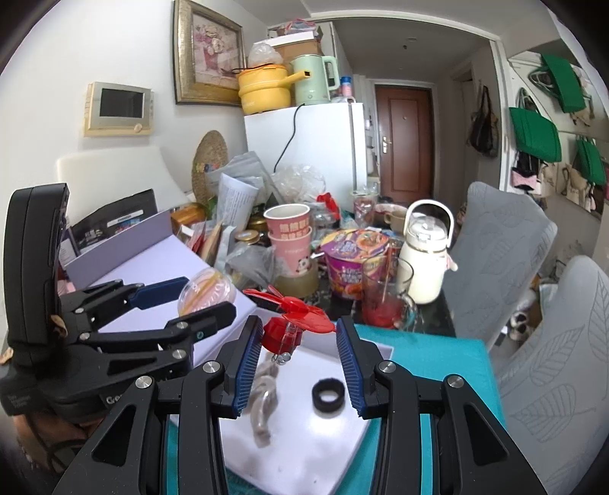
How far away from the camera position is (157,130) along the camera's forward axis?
21.42 inches

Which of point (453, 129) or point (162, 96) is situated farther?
point (453, 129)

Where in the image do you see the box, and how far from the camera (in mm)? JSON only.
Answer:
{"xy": [324, 449], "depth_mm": 205}

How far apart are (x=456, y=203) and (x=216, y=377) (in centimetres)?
328.9

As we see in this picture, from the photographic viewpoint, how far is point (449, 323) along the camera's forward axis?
36.4cm

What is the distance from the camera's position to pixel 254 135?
2.960 ft

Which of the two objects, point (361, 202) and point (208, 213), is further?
point (361, 202)

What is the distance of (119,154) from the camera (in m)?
0.438

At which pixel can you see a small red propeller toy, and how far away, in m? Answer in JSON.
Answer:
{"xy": [293, 318], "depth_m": 0.105}

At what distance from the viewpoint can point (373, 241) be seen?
0.447 metres

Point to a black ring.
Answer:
(328, 395)

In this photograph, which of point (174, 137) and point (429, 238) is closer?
point (429, 238)

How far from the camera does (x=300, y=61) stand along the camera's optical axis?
2.365ft

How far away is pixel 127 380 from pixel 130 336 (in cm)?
3.5

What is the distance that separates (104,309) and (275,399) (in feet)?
0.785

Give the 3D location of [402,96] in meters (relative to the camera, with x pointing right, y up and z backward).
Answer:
(1.595, 2.528, -2.716)

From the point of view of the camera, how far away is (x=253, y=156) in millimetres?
520

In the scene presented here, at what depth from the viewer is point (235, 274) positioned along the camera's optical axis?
44.6 centimetres

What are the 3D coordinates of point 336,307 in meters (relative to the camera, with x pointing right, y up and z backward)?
(0.071, -0.094, -0.448)

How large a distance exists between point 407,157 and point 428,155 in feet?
1.168
